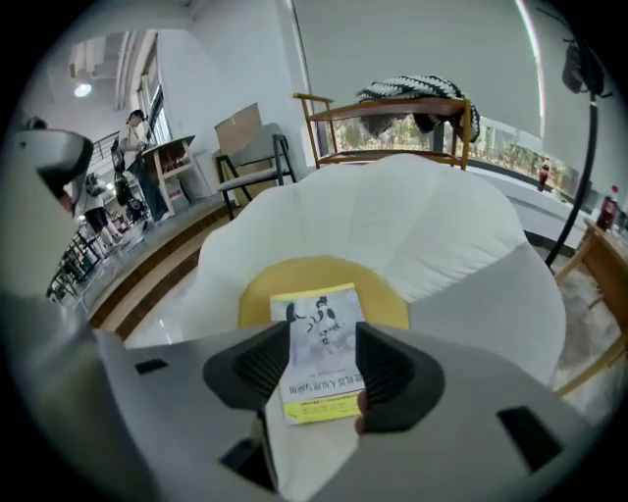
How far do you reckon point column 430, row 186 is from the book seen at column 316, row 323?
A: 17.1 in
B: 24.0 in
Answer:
A
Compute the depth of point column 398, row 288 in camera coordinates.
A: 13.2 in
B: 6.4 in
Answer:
A
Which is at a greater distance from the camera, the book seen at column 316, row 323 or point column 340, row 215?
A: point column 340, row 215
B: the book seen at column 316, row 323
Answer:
A
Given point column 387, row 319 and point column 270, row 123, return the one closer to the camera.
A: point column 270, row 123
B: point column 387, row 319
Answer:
B
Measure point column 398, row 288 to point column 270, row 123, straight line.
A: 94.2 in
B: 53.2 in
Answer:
B
